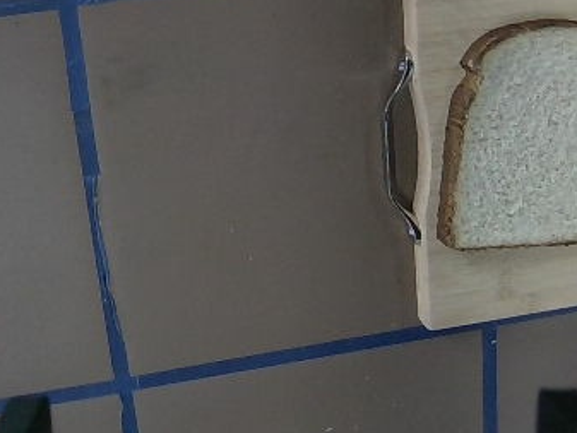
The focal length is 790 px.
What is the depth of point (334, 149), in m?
0.471
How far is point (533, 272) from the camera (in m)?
0.494
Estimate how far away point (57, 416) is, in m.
0.490
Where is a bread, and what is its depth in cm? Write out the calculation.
Position in the image: (540, 105)
Endpoints: (525, 246), (545, 19)
Span in the image = √((545 − 525)² + (246 − 19)²) = 228 px
Real span ≈ 13.5 cm
Depth = focal length × real span / span in the image = 790 × 13.5 / 228 = 46.8 cm
